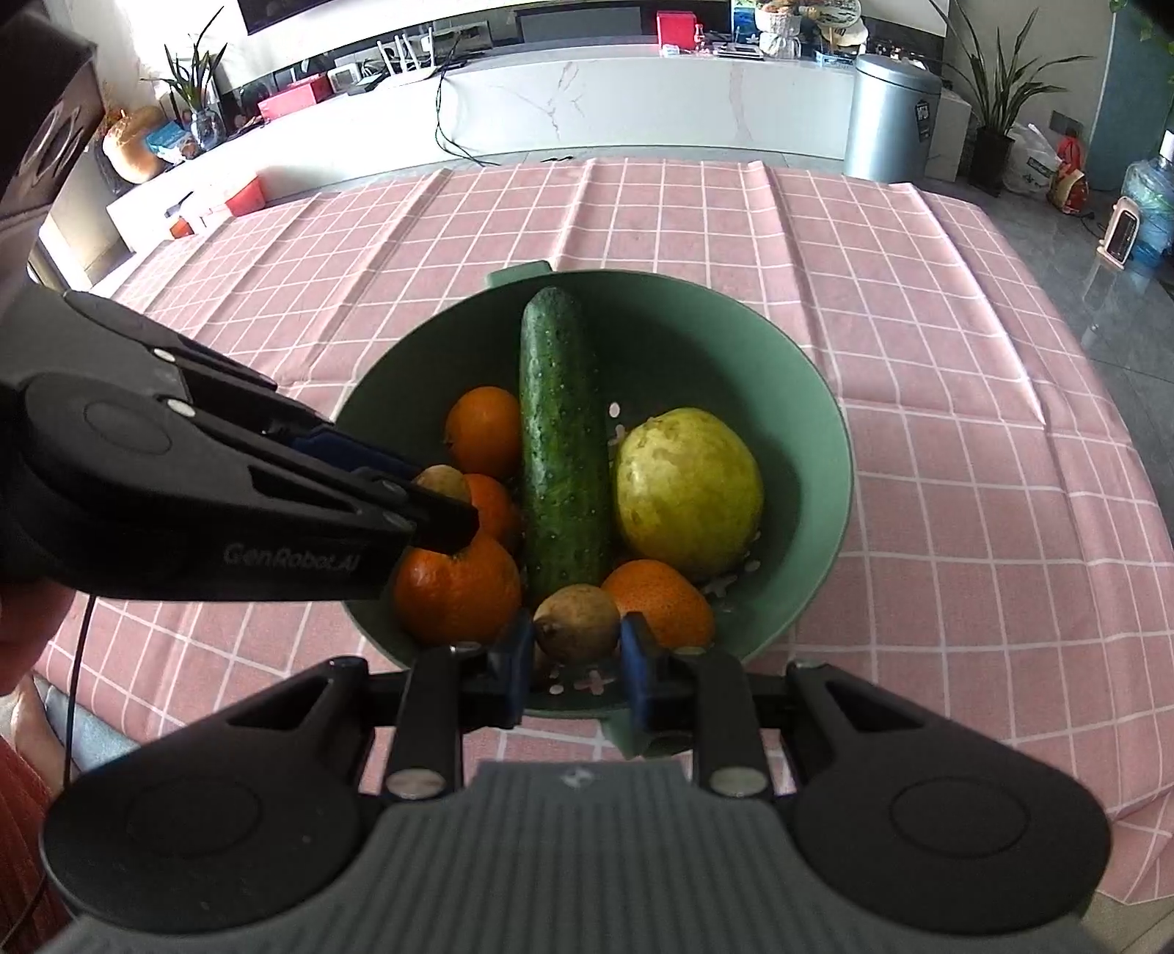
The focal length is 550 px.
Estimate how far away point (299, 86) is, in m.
1.384
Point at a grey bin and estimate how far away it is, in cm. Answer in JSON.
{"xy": [894, 104], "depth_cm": 96.0}
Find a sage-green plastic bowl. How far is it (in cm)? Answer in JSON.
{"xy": [674, 343], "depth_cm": 24.6}
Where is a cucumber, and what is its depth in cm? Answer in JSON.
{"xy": [564, 425], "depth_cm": 21.7}
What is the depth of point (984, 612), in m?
0.206
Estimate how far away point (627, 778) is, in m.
0.057
